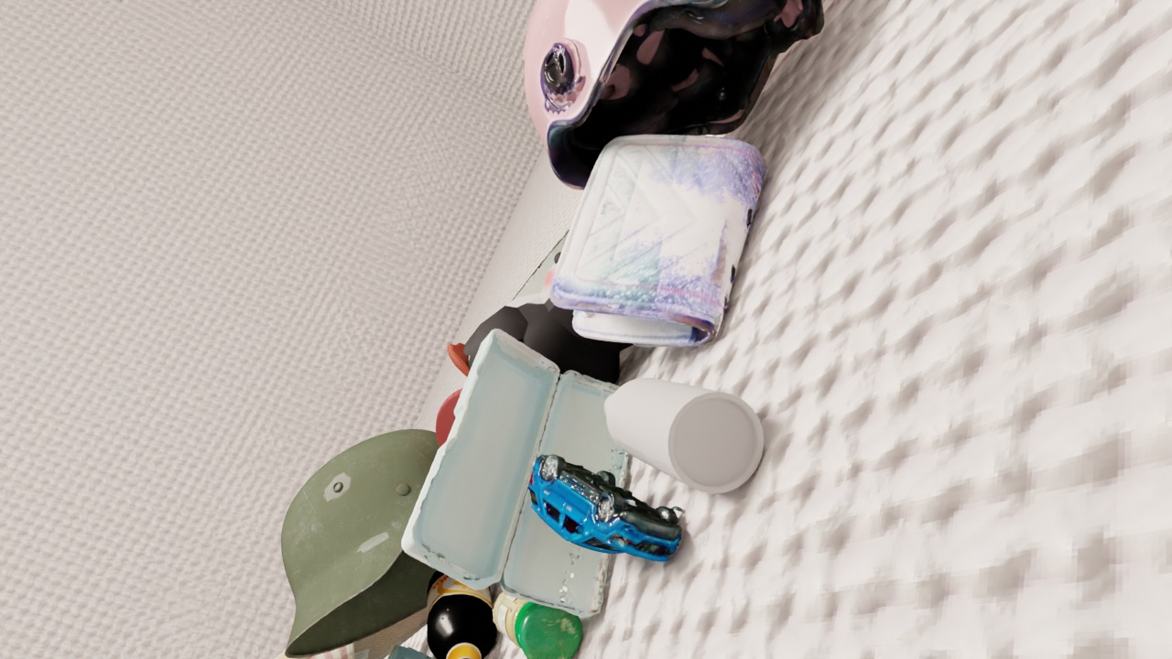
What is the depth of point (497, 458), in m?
0.570
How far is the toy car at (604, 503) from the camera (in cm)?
50.5
